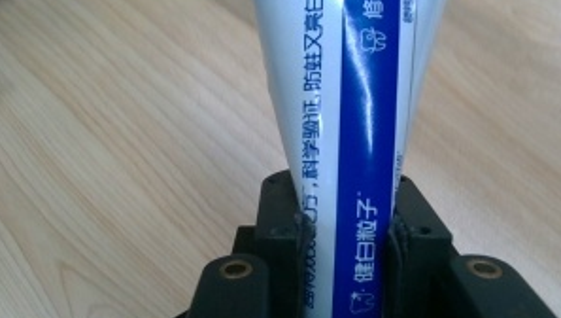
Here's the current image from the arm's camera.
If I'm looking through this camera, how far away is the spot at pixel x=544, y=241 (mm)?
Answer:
190
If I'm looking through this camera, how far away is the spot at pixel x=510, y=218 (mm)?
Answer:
196
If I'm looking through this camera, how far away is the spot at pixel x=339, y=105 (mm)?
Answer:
77
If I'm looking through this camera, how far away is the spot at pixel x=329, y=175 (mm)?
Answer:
80
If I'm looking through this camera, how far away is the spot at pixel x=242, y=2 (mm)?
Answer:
268
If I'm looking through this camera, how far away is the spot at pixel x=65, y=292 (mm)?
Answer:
209
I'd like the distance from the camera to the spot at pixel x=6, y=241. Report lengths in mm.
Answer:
224
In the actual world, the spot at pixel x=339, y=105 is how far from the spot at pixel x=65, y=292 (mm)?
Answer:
194
